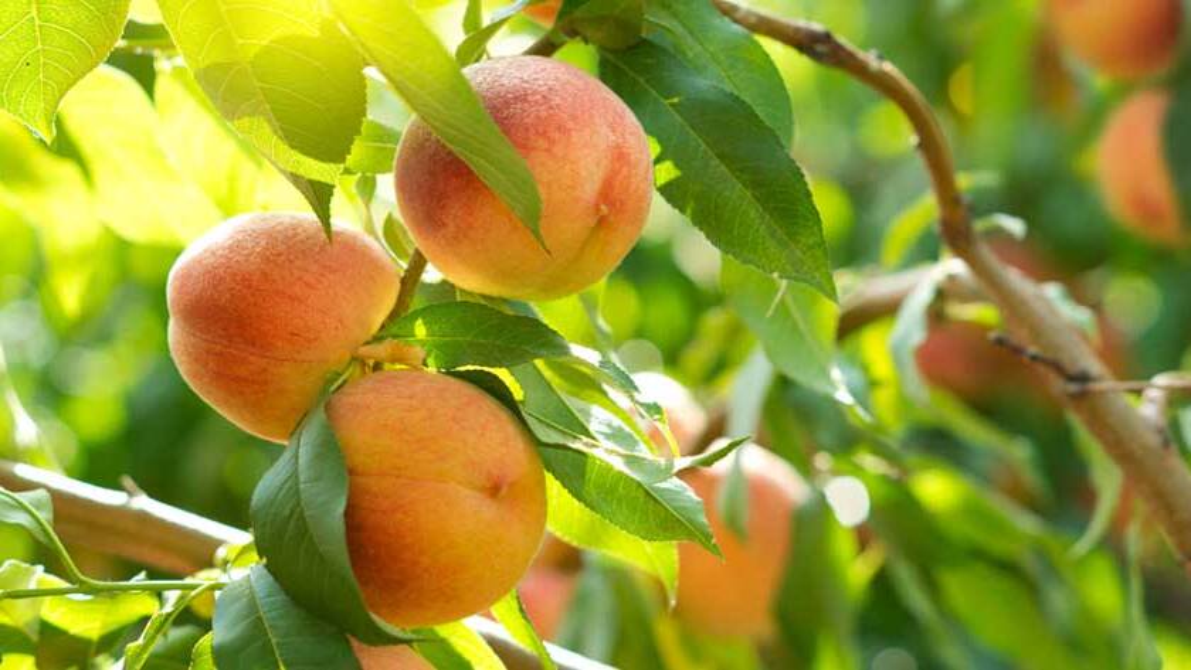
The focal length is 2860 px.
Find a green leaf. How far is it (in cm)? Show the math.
Location: (722, 166)
Opposite edges: (625, 50), (832, 296)
Size in pixels = sqrt((832 - 625)^2 + (296 - 50)^2) = 322 px
Real size: about 9.8 cm
Distance = focal length * real size / size in pixels = 2860 * 9.8 / 322 = 87.0 cm
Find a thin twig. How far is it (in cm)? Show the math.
Location: (1042, 360)
Opposite edges: (988, 333), (1095, 383)
Size in pixels = sqrt((1095 - 988)^2 + (383 - 333)^2) = 118 px
Real size: about 4.5 cm
Distance = focal length * real size / size in pixels = 2860 * 4.5 / 118 = 109.1 cm
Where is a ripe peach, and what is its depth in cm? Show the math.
Location: (562, 167)
Opposite edges: (423, 250), (635, 119)
Size in pixels = sqrt((635 - 423)^2 + (250 - 119)^2) = 249 px
Real size: about 7.2 cm
Distance = focal length * real size / size in pixels = 2860 * 7.2 / 249 = 82.7 cm
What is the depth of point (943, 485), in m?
1.428
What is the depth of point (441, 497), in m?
0.791
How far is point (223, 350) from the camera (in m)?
0.840
